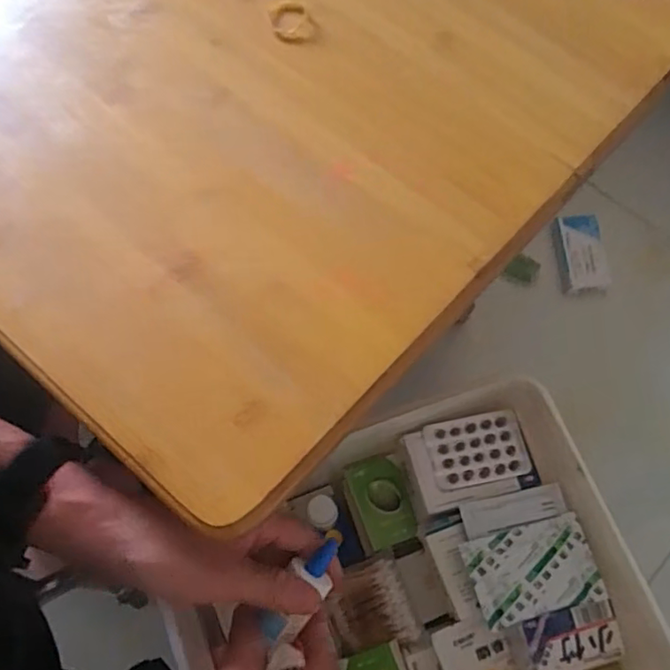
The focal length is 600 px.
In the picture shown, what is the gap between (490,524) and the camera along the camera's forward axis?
457 mm

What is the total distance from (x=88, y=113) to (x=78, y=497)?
23.8cm

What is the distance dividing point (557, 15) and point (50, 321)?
0.363 meters

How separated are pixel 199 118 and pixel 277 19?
87 mm

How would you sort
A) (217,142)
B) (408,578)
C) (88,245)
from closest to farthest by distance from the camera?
(88,245)
(217,142)
(408,578)

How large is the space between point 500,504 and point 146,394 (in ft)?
0.979

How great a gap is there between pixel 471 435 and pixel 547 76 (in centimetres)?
25.8

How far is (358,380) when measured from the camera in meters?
0.313

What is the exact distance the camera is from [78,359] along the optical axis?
0.318 metres

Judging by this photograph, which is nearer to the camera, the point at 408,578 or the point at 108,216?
the point at 108,216

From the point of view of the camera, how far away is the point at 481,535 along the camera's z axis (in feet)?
1.482

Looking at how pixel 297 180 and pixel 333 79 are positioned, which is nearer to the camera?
pixel 297 180

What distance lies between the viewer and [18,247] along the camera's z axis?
0.350 m

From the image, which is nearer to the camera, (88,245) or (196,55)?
(88,245)

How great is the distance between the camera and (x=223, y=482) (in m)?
0.287

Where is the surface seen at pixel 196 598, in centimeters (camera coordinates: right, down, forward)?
(-8.1, 15.4, 32.0)

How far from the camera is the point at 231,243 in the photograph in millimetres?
356

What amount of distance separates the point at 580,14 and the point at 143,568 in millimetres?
433

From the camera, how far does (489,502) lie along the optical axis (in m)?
0.467

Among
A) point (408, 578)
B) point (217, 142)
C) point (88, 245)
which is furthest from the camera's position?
point (408, 578)

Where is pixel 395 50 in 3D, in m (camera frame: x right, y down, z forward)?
(0.037, -0.174, 0.424)

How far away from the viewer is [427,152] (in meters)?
0.382

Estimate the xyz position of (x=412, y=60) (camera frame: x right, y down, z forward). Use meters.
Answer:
(0.048, -0.167, 0.420)
